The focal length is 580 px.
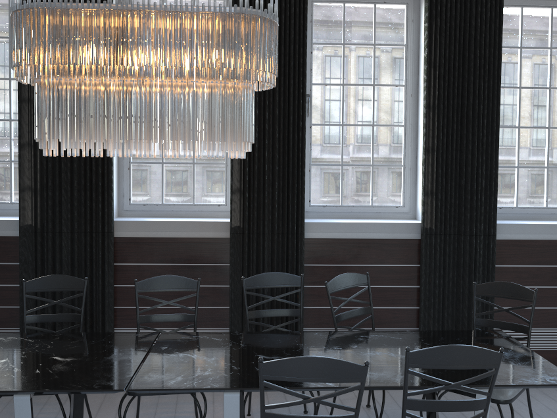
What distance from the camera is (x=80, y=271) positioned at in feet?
15.3

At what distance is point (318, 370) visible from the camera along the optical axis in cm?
214

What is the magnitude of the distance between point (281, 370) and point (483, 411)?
2.95 feet

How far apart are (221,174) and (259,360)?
9.96ft

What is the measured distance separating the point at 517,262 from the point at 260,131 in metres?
2.35

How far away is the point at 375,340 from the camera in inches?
127

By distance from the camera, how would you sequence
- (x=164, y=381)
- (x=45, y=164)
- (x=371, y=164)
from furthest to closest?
(x=371, y=164) > (x=45, y=164) > (x=164, y=381)

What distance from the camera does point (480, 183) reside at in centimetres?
464

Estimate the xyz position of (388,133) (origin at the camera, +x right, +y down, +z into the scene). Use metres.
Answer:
(0.96, -0.65, 5.02)

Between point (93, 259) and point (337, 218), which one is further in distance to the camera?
point (337, 218)

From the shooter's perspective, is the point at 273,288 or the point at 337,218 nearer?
the point at 273,288

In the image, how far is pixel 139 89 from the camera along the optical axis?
2689mm

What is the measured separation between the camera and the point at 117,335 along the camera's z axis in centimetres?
330

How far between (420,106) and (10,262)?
3584mm

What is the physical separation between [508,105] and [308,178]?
73.4 inches

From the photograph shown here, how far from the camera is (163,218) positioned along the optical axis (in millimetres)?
4883

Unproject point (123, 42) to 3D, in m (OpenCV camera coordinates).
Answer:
(-0.70, -0.75, 2.62)

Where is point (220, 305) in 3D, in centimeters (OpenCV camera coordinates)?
(-47, 78, 474)

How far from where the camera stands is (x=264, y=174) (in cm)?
462

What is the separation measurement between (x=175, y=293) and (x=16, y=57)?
2.49m

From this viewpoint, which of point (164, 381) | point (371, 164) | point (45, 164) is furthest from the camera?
point (371, 164)

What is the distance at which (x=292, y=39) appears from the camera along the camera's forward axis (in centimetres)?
451

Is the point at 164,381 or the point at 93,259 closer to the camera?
the point at 164,381
